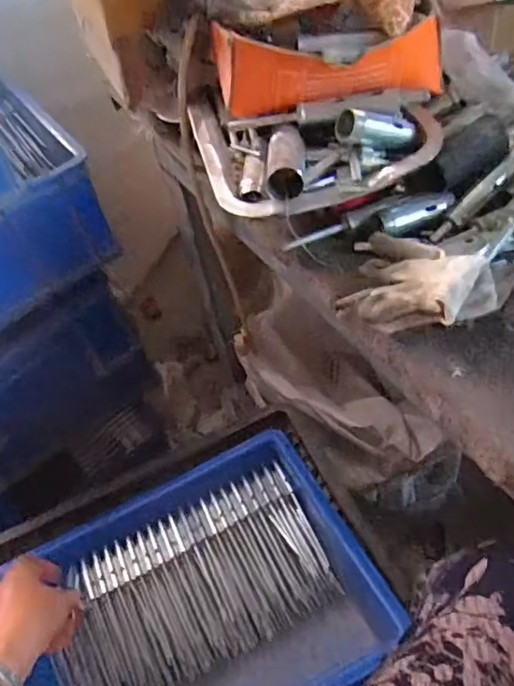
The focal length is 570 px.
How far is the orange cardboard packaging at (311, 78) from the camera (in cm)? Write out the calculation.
Edges: (215, 69), (441, 63)
Actual size ≈ 18.3 cm
Size in pixels = sqrt((441 - 215)^2 + (69 - 63)^2) = 226 px
Depth = focal length * actual size / size in pixels = 570 * 18.3 / 226 = 46.2 cm
